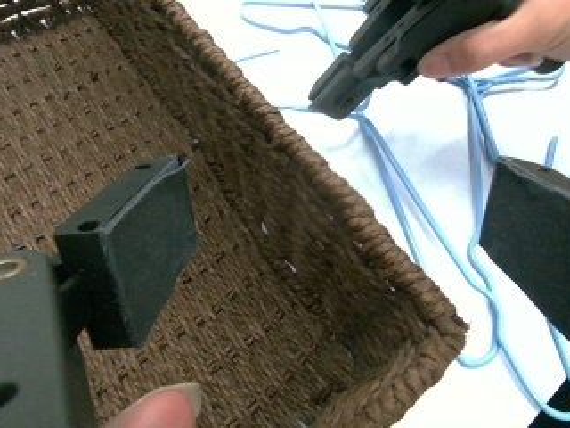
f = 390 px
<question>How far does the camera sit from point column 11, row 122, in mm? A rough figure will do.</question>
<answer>283 millimeters</answer>
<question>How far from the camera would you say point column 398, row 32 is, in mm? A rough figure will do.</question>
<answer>192 millimeters</answer>
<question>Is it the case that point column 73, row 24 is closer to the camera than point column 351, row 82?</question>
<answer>no</answer>
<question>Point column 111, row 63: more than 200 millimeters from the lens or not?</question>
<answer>yes</answer>
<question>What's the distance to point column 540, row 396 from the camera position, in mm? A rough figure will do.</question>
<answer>203 millimeters</answer>
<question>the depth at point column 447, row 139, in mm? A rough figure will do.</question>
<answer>289 millimeters</answer>
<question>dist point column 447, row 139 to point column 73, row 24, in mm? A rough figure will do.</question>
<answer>318 millimeters</answer>
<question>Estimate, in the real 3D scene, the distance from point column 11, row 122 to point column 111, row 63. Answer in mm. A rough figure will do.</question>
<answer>82 millimeters</answer>
